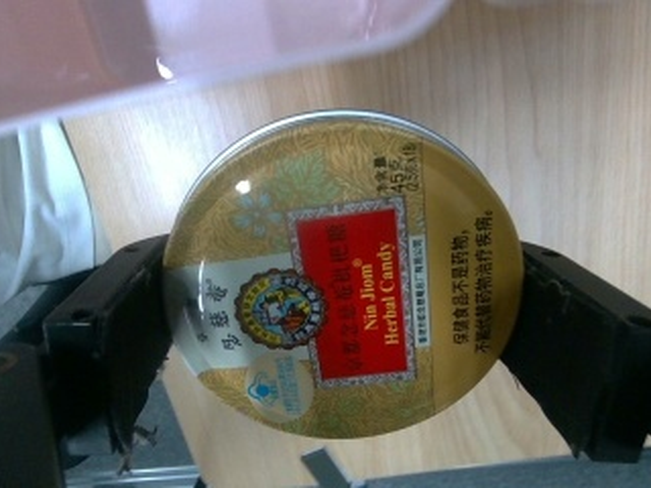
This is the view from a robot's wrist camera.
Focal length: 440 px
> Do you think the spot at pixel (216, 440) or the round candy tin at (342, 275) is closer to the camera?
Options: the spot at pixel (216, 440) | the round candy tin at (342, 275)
the round candy tin at (342, 275)
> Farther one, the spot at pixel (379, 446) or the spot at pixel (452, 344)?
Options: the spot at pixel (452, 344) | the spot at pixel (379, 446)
the spot at pixel (379, 446)
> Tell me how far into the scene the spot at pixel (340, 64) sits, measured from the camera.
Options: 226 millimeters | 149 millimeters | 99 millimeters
226 millimeters
